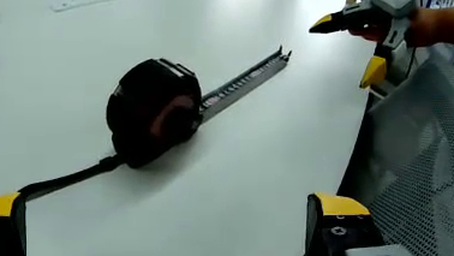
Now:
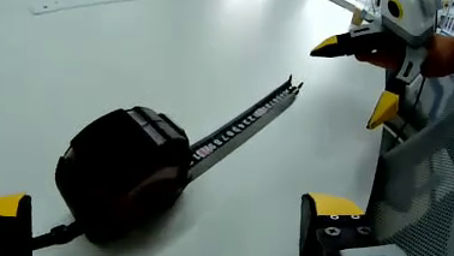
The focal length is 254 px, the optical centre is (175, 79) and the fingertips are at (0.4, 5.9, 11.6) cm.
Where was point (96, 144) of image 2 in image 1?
[135, 83]
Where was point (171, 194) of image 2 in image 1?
[189, 125]
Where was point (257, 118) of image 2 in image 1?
[253, 78]
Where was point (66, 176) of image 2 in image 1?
[115, 109]
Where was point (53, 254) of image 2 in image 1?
[101, 180]
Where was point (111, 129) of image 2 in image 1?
[144, 72]
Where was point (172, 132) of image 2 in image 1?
[187, 72]
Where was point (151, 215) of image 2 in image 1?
[174, 146]
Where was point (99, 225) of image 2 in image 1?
[134, 148]
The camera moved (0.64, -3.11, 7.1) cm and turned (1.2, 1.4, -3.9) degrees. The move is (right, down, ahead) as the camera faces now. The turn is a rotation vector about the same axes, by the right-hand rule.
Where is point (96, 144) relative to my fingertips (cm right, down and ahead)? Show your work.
Match in image 1: (135, 83)
Lens distortion: too large to triangulate
Estimated depth: about 12.4 cm
Right of the camera: about -4.1 cm
Down from the camera: about 3.4 cm
Offset = (right, down, depth) - fingertips = (-4.1, 3.4, 12.4) - (0.4, 5.9, 11.6) = (-4.5, -2.5, 0.8) cm
Is that point where the fingertips would close? no
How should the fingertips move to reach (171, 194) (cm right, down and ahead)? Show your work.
Match in image 1: (189, 125)
Lens distortion: too large to triangulate
Estimated depth: about 16.5 cm
Right of the camera: about -0.3 cm
Down from the camera: about 8.0 cm
Offset = (right, down, depth) - fingertips = (-0.3, 8.0, 16.5) - (0.4, 5.9, 11.6) = (-0.7, 2.1, 4.9) cm
Is that point where the fingertips would close? no
